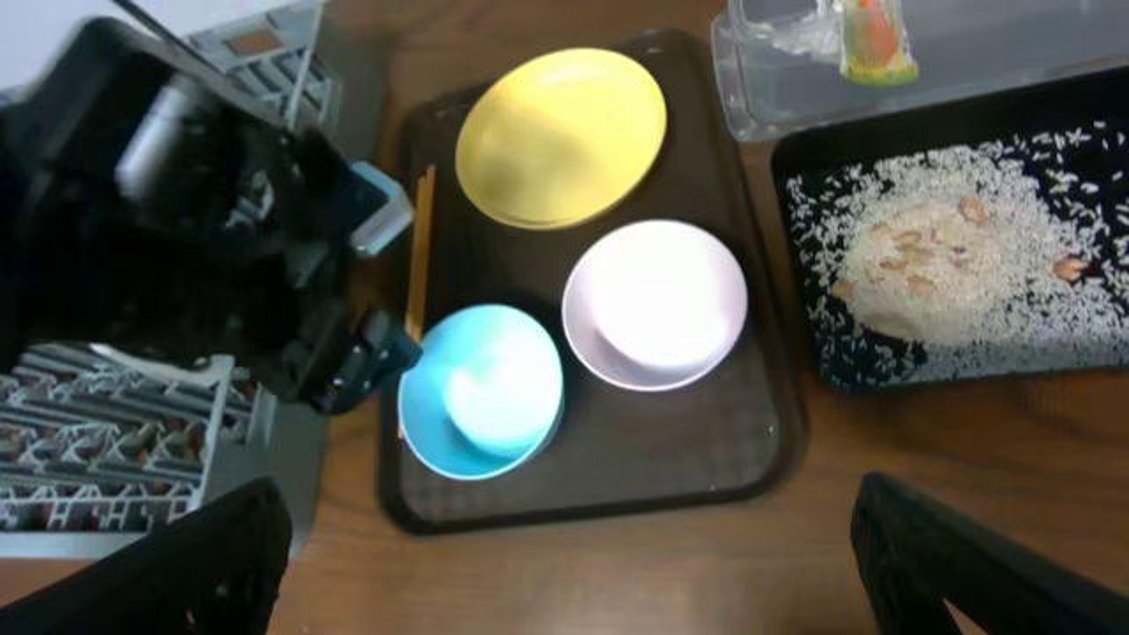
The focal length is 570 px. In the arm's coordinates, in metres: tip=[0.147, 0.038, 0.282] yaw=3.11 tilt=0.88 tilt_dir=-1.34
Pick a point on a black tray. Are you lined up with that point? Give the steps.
Black tray: pixel (692, 447)
Spot straight below the gripper: (704, 555)
Gap right in the image ≈ -0.002 m
Gap up in the image ≈ 0.067 m
Image right, in the arm's axes = (cos(yaw), sin(yaw)) = (cos(3.11), sin(3.11)) = (-1.000, 0.032)
Image up, in the arm's axes = (-sin(yaw), cos(yaw)) = (-0.032, -1.000)
Move = gap right × image right + gap up × image up = -0.002 × (-1.000, 0.032) + 0.067 × (-0.032, -1.000) = (0.000, -0.067) m
Goal = tip + move = (0.147, 0.038) + (0.000, -0.067) = (0.147, -0.029) m
Distance to move = √(0.000² + (-0.067)²) = 0.067 m
Lined up (within 0.02 m)? 0.067 ≥ 0.02, so no
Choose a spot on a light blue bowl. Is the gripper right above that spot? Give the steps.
Light blue bowl: pixel (484, 385)
Spot straight below the gripper: (704, 555)
Gap right in the image ≈ -0.154 m
Gap up in the image ≈ 0.119 m
Image right, in the arm's axes = (cos(yaw), sin(yaw)) = (cos(3.11), sin(3.11)) = (-1.000, 0.032)
Image up, in the arm's axes = (-sin(yaw), cos(yaw)) = (-0.032, -1.000)
Move = gap right × image right + gap up × image up = -0.154 × (-1.000, 0.032) + 0.119 × (-0.032, -1.000) = (0.150, -0.124) m
Goal = tip + move = (0.147, 0.038) + (0.150, -0.124) = (0.297, -0.086) m
Distance to move = √(0.150² + (-0.124)²) = 0.195 m
Lined up (within 0.02 m)? 0.195 ≥ 0.02, so no
